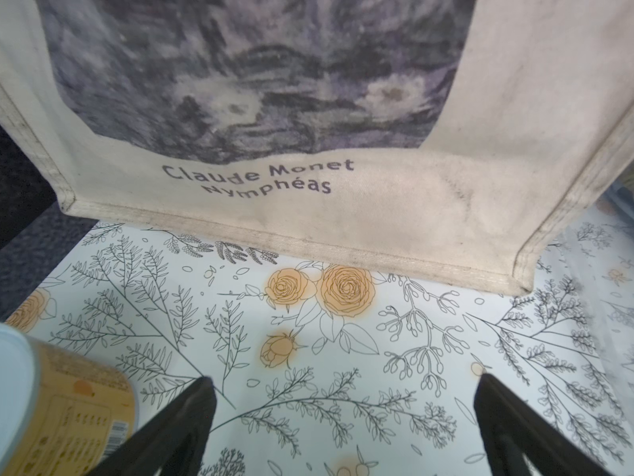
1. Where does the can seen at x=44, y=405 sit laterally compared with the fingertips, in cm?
left by 10.5 centimeters
